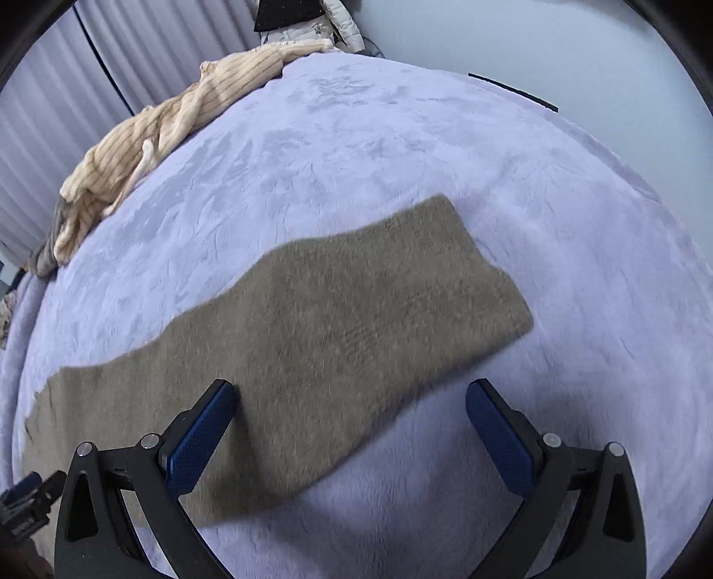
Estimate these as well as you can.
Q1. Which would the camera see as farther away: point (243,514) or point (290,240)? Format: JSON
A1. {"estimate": "point (290,240)"}

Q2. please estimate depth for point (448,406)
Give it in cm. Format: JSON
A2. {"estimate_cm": 8.9}

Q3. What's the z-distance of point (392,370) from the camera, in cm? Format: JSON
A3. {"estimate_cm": 9.6}

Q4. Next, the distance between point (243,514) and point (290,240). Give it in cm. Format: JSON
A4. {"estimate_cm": 13.9}

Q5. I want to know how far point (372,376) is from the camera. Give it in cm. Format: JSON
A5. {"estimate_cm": 9.7}

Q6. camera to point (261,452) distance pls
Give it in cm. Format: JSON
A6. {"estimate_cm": 9.6}

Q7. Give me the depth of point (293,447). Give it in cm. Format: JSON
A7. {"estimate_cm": 9.3}

